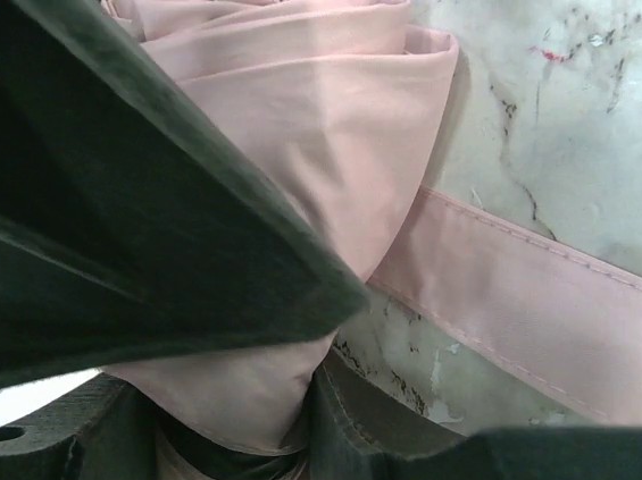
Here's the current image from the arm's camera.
Q: When the pink strap at (x=569, y=329) is moved to the pink fabric at (x=319, y=137), is the motion up or down in the image?
A: Up
Q: Horizontally in the photo, is the path from the pink fabric at (x=319, y=137) to the pink strap at (x=569, y=329) to the right or to the left?
A: Right
